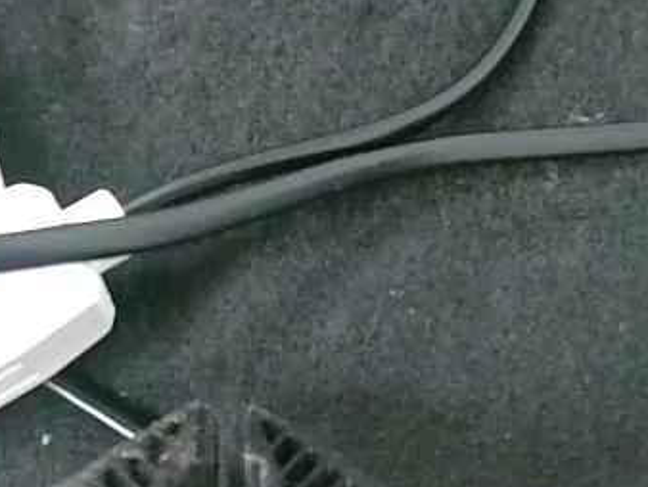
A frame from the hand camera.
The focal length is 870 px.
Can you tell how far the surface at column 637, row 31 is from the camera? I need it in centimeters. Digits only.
14.7

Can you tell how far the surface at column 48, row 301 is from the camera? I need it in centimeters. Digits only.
11.0

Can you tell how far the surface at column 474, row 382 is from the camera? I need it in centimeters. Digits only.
13.8

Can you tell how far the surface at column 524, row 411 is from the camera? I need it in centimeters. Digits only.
13.7

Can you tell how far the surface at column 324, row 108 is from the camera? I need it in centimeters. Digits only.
14.3

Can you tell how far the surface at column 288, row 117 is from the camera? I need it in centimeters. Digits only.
14.3

